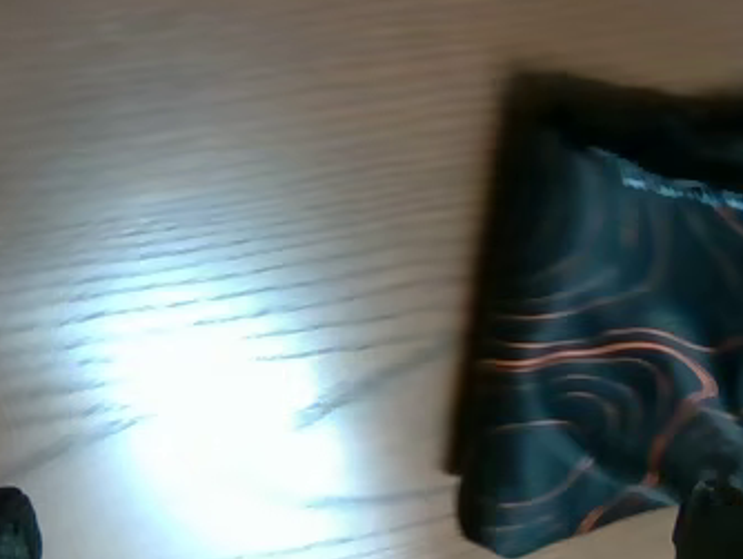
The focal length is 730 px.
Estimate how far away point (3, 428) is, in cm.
23.2
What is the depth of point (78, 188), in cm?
21.2
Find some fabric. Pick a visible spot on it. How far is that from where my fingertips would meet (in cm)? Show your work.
Where the fingertips would meet: pixel (352, 522), depth ≈ 9.5 cm
Fabric: pixel (701, 217), depth ≈ 26.4 cm
Forward = object depth - fingertip depth = 26.4 - 9.5 = 16.9 cm
Right of the fingertips ≈ 12.6 cm
Down from the fingertips ≈ -5.2 cm
Total distance = √(forward² + right² + down²) = √(16.9² + 12.6² + (-5.2)²) = 21.7 cm
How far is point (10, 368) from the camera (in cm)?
22.5
